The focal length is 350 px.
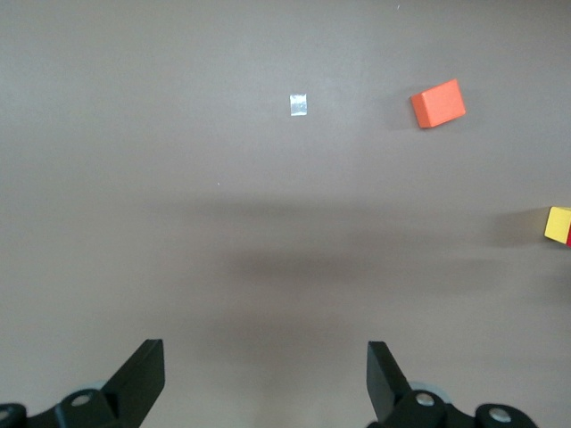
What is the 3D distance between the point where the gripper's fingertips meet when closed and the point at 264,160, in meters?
0.402

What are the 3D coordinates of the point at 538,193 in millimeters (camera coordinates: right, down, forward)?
(396, -38, 542)

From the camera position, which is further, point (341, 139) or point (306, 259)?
point (306, 259)

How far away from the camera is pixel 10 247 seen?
1.893ft

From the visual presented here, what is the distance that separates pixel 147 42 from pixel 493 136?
21.02 inches

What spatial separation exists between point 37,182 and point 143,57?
0.265 meters

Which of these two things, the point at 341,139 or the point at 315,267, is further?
the point at 315,267

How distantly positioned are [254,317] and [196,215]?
203mm

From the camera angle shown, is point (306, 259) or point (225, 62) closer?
point (225, 62)

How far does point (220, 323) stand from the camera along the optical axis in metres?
0.602

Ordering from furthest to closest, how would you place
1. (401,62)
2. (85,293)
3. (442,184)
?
(85,293), (442,184), (401,62)

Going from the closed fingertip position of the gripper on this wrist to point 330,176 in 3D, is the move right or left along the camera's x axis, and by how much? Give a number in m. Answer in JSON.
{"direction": "right", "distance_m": 0.076}

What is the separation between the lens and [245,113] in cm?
51.9

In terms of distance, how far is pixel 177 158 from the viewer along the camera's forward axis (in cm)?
53.7

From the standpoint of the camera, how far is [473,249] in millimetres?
567

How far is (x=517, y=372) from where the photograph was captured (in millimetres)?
617

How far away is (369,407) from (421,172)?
1.449 feet

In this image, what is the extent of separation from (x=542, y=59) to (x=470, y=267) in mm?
328

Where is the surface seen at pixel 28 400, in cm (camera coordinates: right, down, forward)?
(-49.1, 34.6, 64.9)

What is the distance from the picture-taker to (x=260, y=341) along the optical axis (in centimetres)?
61.0

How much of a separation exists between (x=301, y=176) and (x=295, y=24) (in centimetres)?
21.6

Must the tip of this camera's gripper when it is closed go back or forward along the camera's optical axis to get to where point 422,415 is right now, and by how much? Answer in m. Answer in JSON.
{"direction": "back", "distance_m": 0.067}

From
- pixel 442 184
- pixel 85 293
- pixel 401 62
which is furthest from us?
pixel 85 293

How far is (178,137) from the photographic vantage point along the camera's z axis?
529 millimetres

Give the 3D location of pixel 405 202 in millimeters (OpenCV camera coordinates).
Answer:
(186, -24, 548)

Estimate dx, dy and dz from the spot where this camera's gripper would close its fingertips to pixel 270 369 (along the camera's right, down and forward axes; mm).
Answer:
(-21, 213, 460)

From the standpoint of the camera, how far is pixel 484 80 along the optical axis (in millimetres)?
503
